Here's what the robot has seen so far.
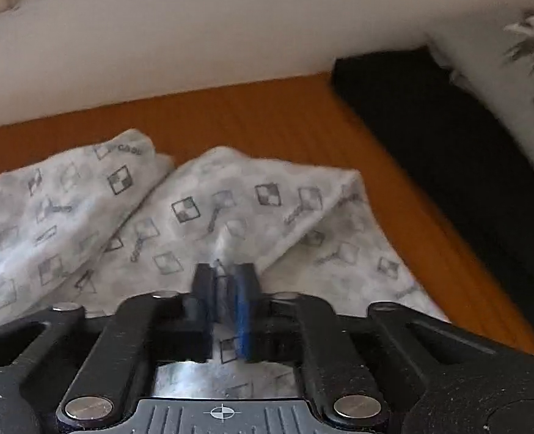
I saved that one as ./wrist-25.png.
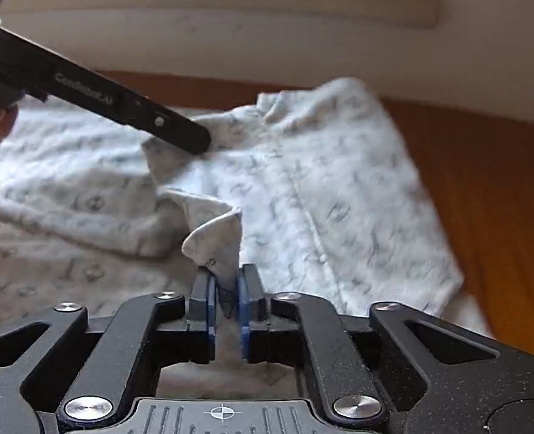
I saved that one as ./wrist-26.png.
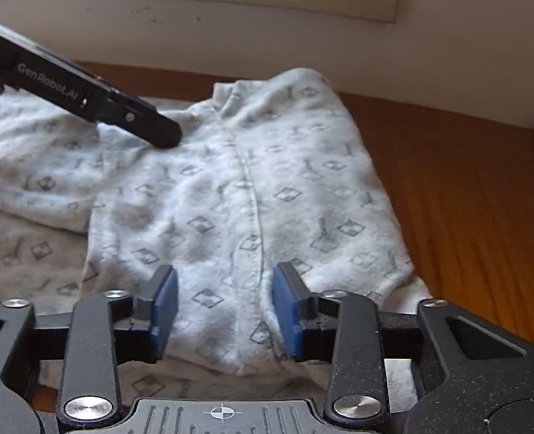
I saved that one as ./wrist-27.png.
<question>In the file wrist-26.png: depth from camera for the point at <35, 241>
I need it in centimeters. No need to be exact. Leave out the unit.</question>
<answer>24</answer>
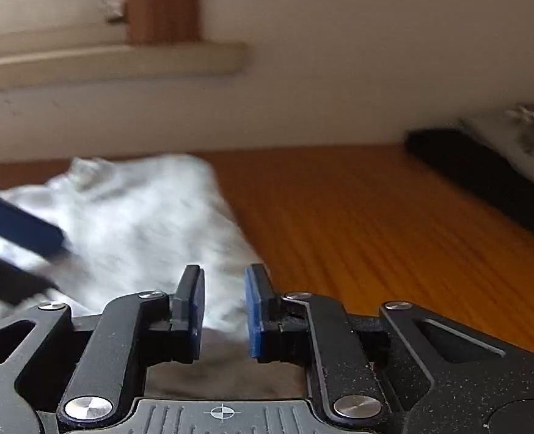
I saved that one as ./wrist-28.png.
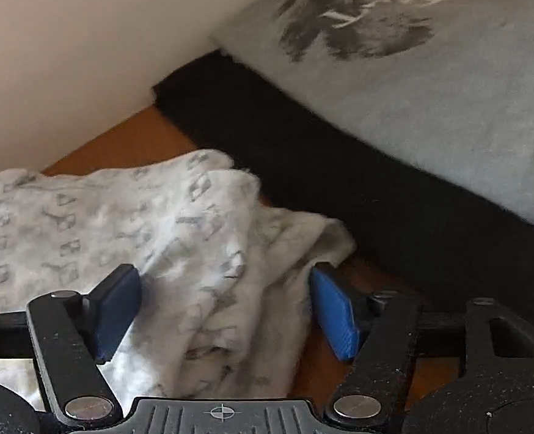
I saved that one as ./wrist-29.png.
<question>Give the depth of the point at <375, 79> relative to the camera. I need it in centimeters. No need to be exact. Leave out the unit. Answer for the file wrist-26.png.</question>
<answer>44</answer>
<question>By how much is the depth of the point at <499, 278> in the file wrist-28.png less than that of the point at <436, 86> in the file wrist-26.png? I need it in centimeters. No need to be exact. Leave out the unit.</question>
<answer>17</answer>
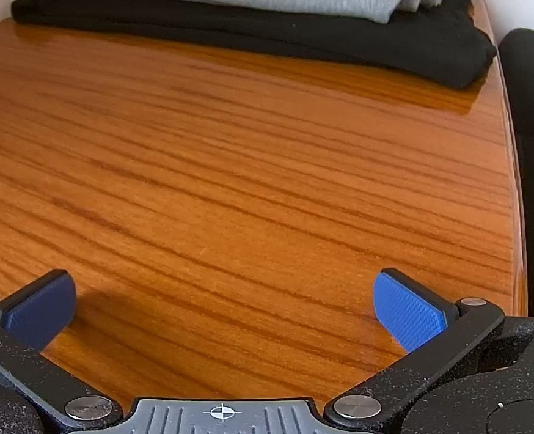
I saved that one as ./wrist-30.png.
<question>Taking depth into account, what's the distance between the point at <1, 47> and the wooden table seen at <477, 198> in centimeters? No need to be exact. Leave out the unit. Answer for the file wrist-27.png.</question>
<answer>32</answer>
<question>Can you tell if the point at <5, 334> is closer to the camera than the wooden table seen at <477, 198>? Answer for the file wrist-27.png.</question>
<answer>Yes.</answer>
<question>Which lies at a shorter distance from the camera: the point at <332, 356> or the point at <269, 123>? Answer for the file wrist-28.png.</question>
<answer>point at <332, 356></answer>
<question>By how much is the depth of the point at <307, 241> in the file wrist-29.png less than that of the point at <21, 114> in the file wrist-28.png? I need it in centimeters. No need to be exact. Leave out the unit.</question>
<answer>28</answer>
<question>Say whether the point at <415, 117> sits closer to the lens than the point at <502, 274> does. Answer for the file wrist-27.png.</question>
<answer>No.</answer>
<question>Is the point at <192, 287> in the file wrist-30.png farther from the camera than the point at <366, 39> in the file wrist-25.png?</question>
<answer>No.</answer>
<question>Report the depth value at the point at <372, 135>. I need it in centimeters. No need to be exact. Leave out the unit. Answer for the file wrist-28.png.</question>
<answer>50</answer>
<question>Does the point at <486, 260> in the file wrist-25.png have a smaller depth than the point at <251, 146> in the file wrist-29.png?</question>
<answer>Yes.</answer>
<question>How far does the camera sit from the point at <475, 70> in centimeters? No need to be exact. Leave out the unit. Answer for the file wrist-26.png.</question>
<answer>41</answer>
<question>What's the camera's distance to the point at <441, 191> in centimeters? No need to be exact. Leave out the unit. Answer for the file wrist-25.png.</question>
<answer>21</answer>
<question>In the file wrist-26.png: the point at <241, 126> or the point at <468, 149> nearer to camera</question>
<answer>point at <241, 126></answer>
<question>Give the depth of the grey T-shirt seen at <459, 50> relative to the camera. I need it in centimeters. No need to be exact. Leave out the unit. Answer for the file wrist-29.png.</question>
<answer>20</answer>
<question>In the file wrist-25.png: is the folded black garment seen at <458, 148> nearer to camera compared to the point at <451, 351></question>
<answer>No.</answer>
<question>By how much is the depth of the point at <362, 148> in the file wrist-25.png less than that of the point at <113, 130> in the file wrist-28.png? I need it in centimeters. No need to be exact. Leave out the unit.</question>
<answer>21</answer>
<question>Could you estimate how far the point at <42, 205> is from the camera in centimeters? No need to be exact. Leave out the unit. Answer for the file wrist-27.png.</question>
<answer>23</answer>
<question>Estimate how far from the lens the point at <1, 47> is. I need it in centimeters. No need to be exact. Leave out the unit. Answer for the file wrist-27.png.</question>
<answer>18</answer>
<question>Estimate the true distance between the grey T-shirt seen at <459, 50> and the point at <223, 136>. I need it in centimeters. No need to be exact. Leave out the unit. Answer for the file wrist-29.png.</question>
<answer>15</answer>
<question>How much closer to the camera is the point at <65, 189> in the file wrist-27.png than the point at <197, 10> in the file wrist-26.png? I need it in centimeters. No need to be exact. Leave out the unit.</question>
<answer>19</answer>
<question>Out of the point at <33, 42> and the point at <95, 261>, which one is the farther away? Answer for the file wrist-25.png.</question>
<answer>point at <33, 42></answer>
